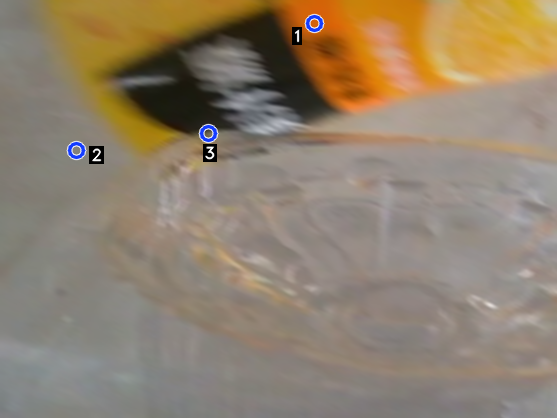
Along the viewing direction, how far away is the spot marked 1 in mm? Roughly 103 mm from the viewpoint.
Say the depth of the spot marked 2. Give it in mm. I'd say 189 mm.
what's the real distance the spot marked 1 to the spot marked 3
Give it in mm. 29 mm or so.
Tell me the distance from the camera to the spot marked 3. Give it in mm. 121 mm.
